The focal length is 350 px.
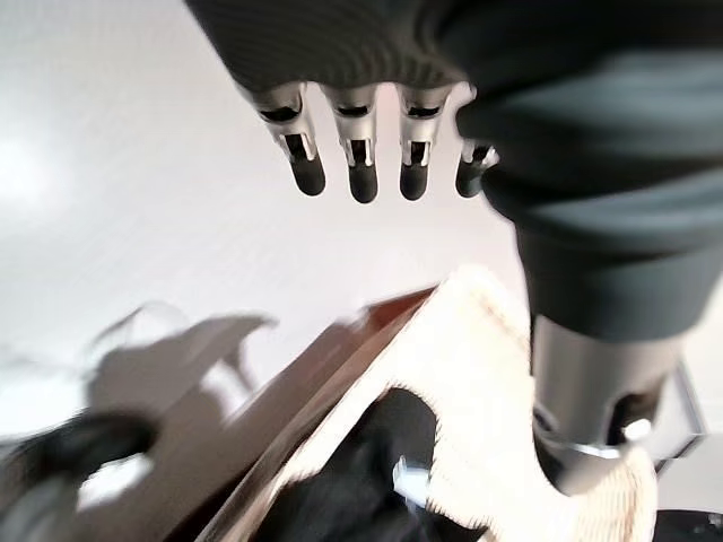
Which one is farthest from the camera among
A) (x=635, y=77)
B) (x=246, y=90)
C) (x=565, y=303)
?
(x=246, y=90)

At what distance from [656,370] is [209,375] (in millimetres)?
562

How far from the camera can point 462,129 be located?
0.065 metres

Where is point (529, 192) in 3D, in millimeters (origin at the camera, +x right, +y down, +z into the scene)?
(27, -17, 60)

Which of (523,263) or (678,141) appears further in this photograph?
(523,263)

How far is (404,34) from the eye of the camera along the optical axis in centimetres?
6.4

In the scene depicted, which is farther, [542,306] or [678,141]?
[542,306]

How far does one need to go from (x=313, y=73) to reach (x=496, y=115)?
4.4cm

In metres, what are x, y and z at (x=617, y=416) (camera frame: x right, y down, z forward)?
(0.054, 0.027, 0.077)

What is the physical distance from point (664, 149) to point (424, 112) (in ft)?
0.322

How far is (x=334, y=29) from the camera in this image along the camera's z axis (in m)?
0.066

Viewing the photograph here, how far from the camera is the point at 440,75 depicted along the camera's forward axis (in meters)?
0.073

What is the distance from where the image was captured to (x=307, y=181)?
16.9 centimetres

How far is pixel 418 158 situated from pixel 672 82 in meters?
0.128

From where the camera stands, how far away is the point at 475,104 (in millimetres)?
60

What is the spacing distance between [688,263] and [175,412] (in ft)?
1.939

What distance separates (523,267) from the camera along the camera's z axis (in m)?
0.072

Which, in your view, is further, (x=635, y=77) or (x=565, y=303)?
(x=565, y=303)

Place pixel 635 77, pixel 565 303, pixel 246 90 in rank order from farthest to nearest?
pixel 246 90 → pixel 565 303 → pixel 635 77

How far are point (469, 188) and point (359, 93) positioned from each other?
73 millimetres

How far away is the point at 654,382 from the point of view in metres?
0.071

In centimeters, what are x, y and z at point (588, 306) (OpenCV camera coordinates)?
(4.0, 0.3, 6.4)

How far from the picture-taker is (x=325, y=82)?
0.083 meters
